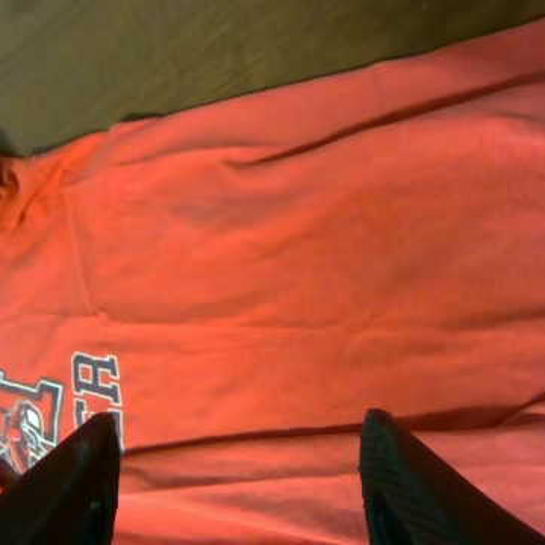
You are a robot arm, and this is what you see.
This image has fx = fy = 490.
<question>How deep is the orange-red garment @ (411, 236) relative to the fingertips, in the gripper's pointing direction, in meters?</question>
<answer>The orange-red garment @ (411, 236) is 0.174 meters ahead.</answer>
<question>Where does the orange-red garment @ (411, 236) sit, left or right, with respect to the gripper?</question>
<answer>Right, judging by the image.</answer>
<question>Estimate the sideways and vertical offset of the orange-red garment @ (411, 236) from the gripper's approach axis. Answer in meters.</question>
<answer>It's 0.092 meters to the right and 0.021 meters down.</answer>
